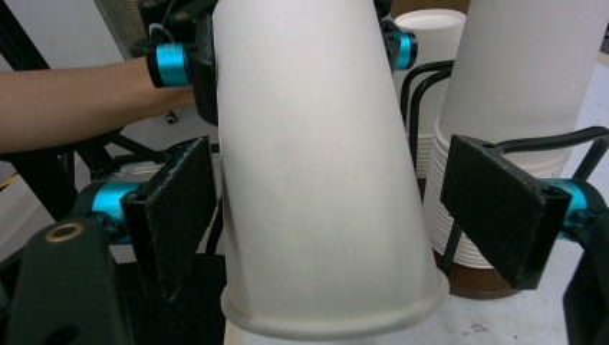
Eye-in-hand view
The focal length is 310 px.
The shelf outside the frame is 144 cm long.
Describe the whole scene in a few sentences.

A large white cup, rim down, fills the middle of the view between dark gripper parts with bright blue fittings. Behind it on the right are stacks of white cups beside black wire bars on a pale surface. A person's bare forearm reaches in from the left.

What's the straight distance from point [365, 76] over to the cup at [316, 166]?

31 millimeters

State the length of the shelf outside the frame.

144 cm

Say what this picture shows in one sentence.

A white, upside-down cup sits between black gripper pads, with more white cups stacked behind it.

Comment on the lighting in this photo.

Soft, fairly even indoor light

